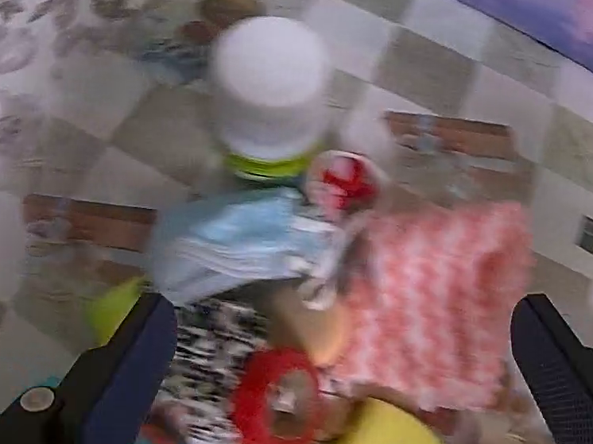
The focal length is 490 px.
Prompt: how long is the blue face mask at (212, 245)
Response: At full length, the blue face mask at (212, 245) measures close to 0.087 metres.

